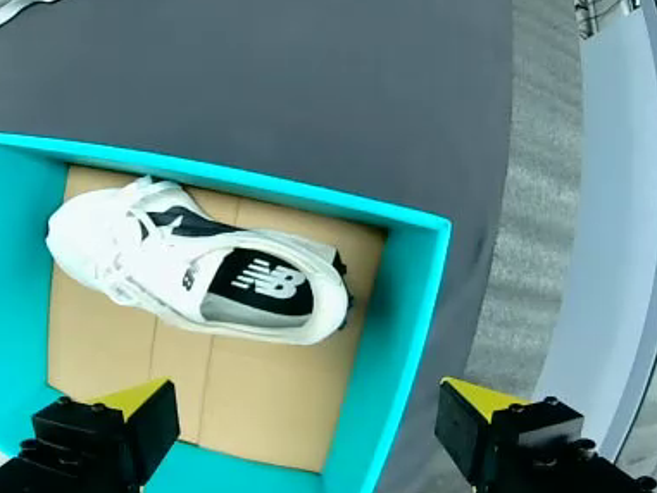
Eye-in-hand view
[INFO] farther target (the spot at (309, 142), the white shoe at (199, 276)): the spot at (309, 142)
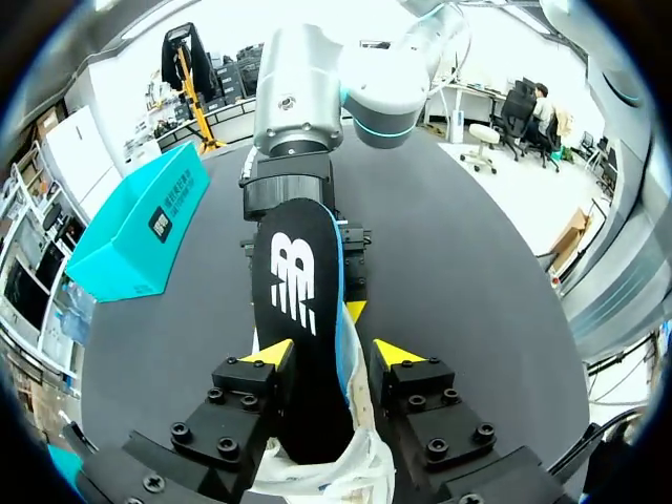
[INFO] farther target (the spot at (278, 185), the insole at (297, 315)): the spot at (278, 185)
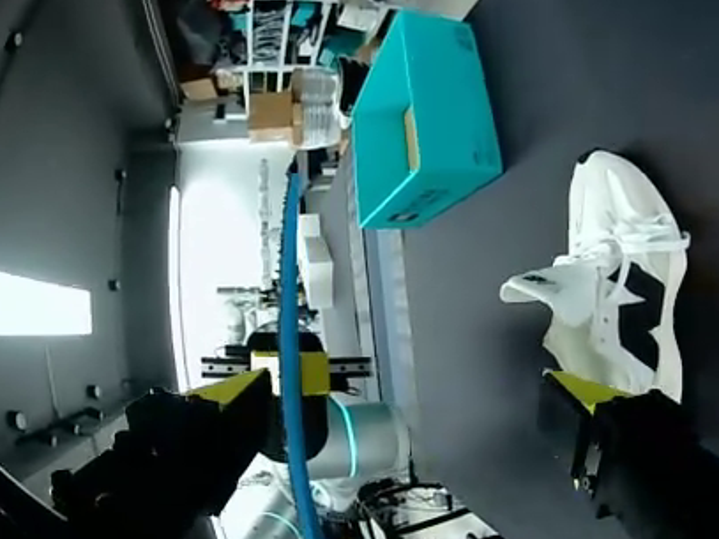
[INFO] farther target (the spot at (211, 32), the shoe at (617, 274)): the spot at (211, 32)
